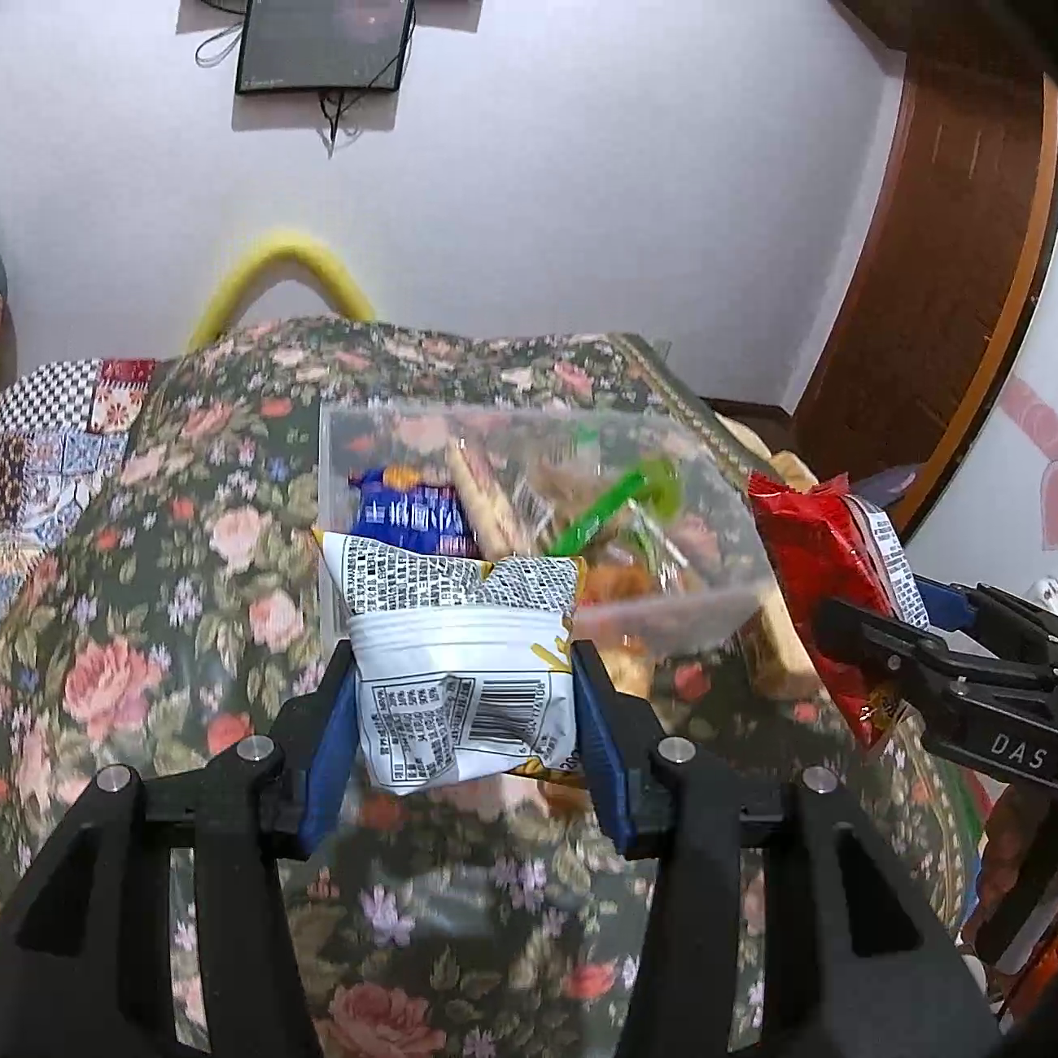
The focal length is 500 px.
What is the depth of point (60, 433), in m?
0.586
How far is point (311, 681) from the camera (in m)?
0.243
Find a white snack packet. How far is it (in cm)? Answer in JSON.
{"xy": [461, 644], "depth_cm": 9.6}
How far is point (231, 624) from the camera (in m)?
0.258
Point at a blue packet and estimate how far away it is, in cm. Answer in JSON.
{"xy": [402, 512], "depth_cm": 26.3}
